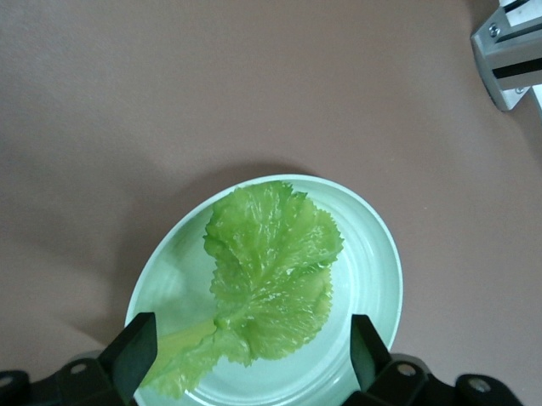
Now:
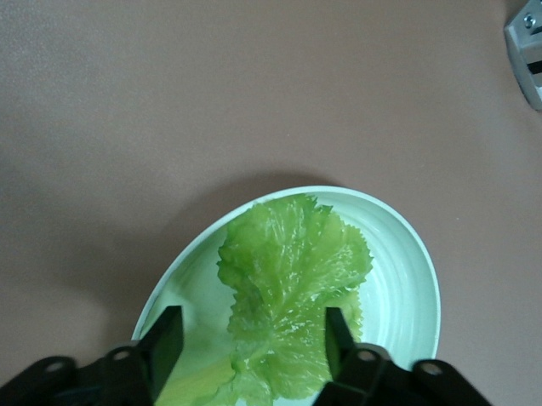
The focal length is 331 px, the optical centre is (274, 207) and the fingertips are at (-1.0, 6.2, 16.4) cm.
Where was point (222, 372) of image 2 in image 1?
[205, 326]
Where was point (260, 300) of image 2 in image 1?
[240, 269]
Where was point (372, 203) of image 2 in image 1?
[342, 192]
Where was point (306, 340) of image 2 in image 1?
[282, 308]
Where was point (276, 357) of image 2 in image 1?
[256, 321]
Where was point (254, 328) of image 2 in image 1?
[233, 291]
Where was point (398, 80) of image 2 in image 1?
[372, 82]
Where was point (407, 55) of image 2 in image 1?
[381, 60]
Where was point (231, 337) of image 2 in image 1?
[212, 297]
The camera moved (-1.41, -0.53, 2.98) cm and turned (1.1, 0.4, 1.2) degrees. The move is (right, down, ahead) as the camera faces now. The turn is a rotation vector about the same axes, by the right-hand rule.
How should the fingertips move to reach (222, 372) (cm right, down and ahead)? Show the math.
In image 1: (205, 326)
Lens distortion: small
Corrected for the turn = (205, 326) rotated by (-1.1, -0.4, -1.2) degrees = (205, 335)
Parallax in y = 335 - 372 = -37 px
Pixels from centre = 335 - 207 = 128 px
Depth = (focal length * move down - pixels from centre * move ahead) / parallax = (331 * (-0.53) - 128 * 2.98) / (-37) = (-175.43 - 381.44) / (-37) = -556.87 / (-37) = 15.1 cm
Right of the camera = (x - centre x) * depth / focal length = (222 - 274) * 15.1 / 331 = -2.4 cm
Down from the camera = (y - centre y) * depth / focal length = (372 - 207) * 15.1 / 331 = 7.5 cm
From the fingertips = (right, down, depth) - fingertips = (-2.4, 7.5, 15.1) - (-1.0, 6.2, 16.4) = (-1.4, 1.3, -1.3) cm
Is that point where the fingertips would close? maybe
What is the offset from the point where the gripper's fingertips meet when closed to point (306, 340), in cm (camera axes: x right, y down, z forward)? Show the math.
In image 1: (282, 308)
Lens distortion: small
Corrected for the turn = (282, 308) rotated by (-1.1, -0.4, -1.2) degrees = (282, 315)
Parallax in y = 315 - 340 = -25 px
Pixels from centre = 315 - 207 = 108 px
Depth = (focal length * move down - pixels from centre * move ahead) / parallax = (331 * (-0.53) - 108 * 2.98) / (-25) = (-175.43 - 321.84) / (-25) = -497.27 / (-25) = 19.9 cm
Right of the camera = (x - centre x) * depth / focal length = (306 - 274) * 19.9 / 331 = 1.9 cm
Down from the camera = (y - centre y) * depth / focal length = (340 - 207) * 19.9 / 331 = 8.0 cm
From the fingertips = (right, down, depth) - fingertips = (1.9, 8.0, 19.9) - (-1.0, 6.2, 16.4) = (2.9, 1.8, 3.5) cm
Is that point where the fingertips would close? no
